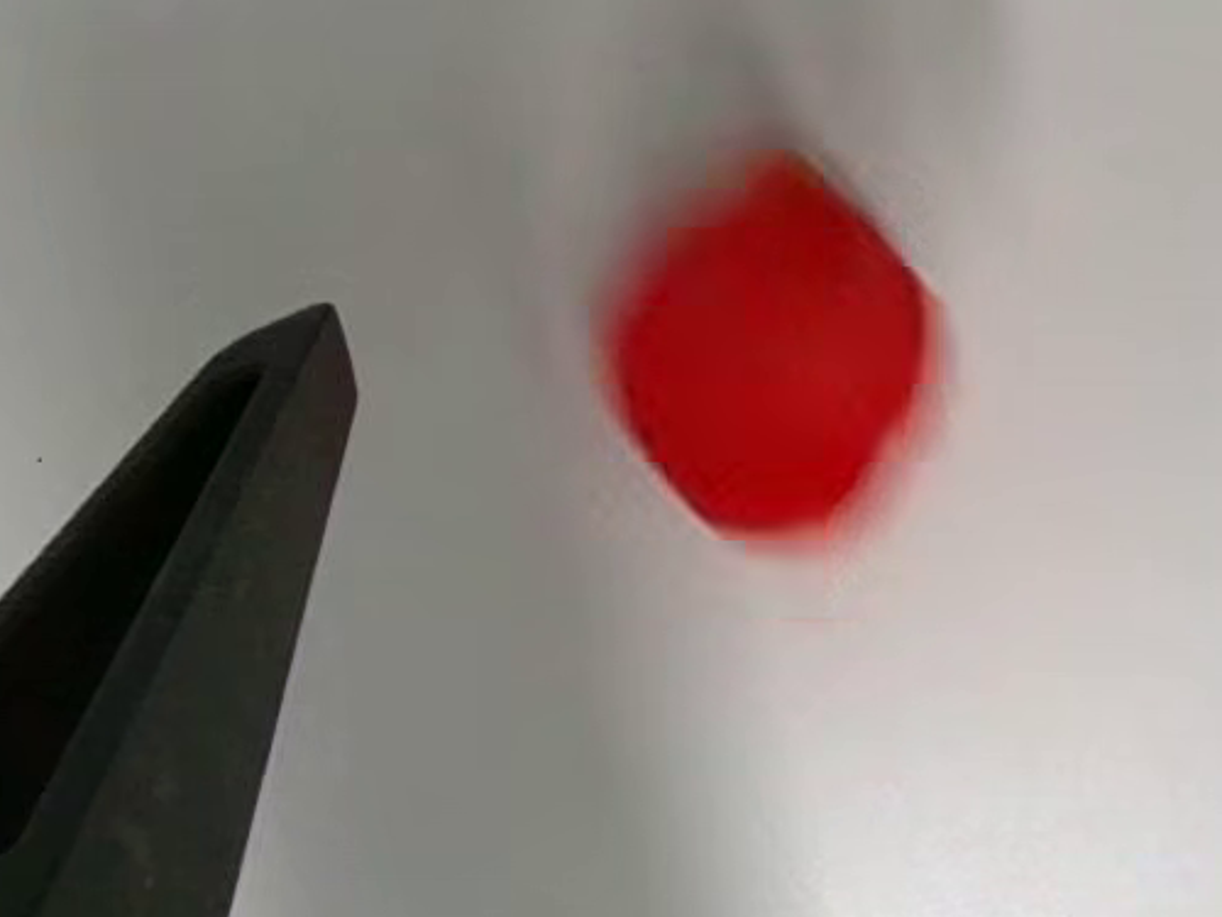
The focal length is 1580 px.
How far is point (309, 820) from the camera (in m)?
0.220
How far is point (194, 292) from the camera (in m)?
0.219
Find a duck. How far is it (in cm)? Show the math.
Pixel: (768, 346)
Endpoints: (658, 220), (881, 483)
Size in the image = √((881 − 658)² + (483 − 220)²) = 345 px
Actual size ≈ 4.4 cm
Depth = focal length × actual size / size in the image = 1580 × 4.4 / 345 = 20.2 cm
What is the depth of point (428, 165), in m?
0.224
